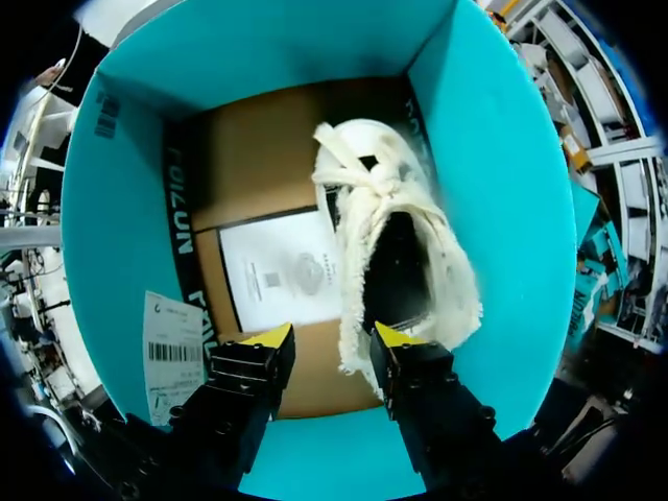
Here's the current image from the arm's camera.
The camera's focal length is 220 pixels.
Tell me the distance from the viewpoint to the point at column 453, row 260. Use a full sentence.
The point at column 453, row 260 sits 5 in from the camera.
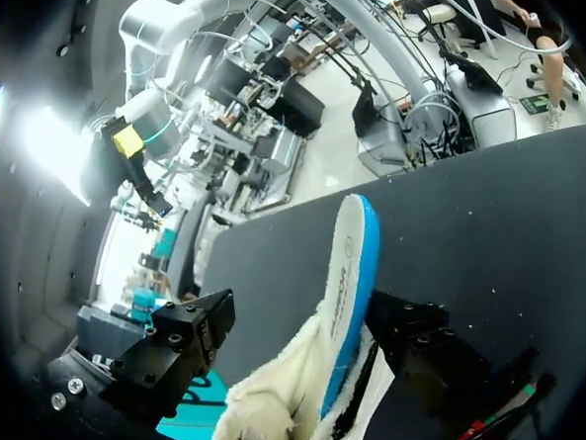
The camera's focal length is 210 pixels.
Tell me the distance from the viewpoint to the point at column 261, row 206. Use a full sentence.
The point at column 261, row 206 sits 84 in from the camera.
